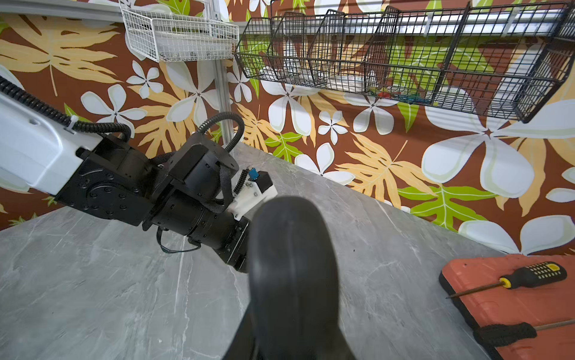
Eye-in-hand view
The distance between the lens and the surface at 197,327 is 31.3 cm.
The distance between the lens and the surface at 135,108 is 62.6 cm.
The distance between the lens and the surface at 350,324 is 31.9 cm.
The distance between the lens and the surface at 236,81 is 78.4 cm.
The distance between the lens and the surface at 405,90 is 45.4 cm.
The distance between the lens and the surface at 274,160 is 76.0 cm.
